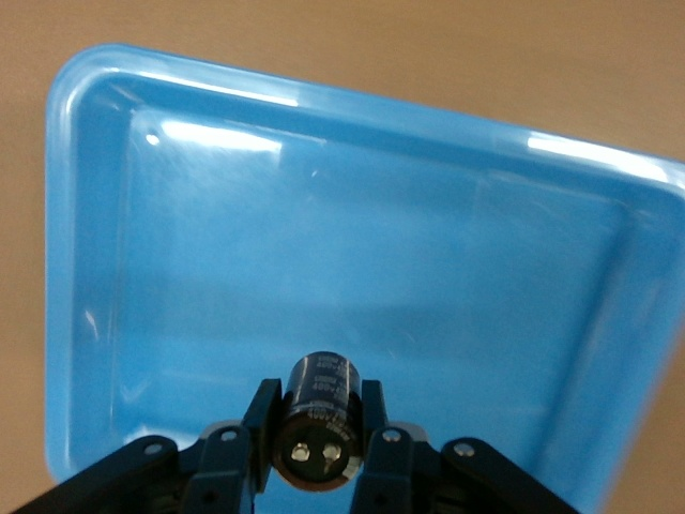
Tell me how far into the scene the capacitor at [319, 412] sits, measured from the camera. Use inches. Reply in plain English.
The capacitor at [319, 412] has a depth from the camera of 4.9 inches.
Estimate how far the point at [200, 201] lies from the capacitor at [319, 412] in the physical scene. Use inches. Reply in plain English.
In the real scene, the capacitor at [319, 412] and the point at [200, 201] are separated by 5.9 inches, point to point.
Check if the point at [200, 201] is closer to camera than the point at [148, 482].
No
What is the Euclidean distance between the point at [526, 36] and the point at [371, 428] in inches? Reply in plain English.
The point at [371, 428] lies at a distance from the point at [526, 36] of about 8.0 inches.
